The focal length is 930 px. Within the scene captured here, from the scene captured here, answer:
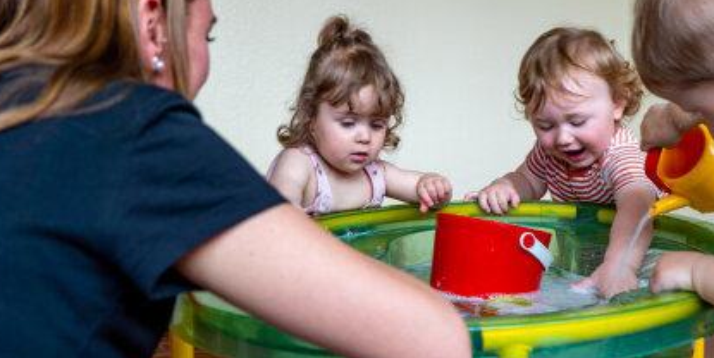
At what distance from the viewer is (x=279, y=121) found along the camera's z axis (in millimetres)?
3647

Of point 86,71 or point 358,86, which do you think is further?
point 358,86

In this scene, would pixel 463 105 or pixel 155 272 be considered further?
pixel 463 105

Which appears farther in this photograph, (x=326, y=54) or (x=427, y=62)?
(x=427, y=62)

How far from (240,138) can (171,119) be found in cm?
292

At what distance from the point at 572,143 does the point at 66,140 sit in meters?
1.16

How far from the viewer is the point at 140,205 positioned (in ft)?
2.19

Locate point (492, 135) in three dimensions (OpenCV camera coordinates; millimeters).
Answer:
(589, -189, 4036)

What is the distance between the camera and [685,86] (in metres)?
1.06

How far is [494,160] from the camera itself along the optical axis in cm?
406

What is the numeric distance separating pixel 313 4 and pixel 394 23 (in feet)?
1.13

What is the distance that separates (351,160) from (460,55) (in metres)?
2.14

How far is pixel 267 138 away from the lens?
11.9 feet

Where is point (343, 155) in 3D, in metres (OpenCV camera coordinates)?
(-0.03, -0.05, 1.87)

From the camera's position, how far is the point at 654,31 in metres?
1.05

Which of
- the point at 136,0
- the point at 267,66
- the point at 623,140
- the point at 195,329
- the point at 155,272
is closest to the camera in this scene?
the point at 155,272

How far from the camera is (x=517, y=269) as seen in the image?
1247mm

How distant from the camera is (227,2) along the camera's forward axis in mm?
3542

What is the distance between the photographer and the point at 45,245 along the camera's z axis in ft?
2.21

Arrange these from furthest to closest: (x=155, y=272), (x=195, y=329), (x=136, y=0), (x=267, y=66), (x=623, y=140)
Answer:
(x=267, y=66) > (x=623, y=140) > (x=195, y=329) > (x=136, y=0) > (x=155, y=272)

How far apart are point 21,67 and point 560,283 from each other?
96 cm

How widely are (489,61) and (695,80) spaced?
9.71ft

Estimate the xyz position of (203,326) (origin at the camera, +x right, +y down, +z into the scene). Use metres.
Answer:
(-0.16, 0.15, 0.96)
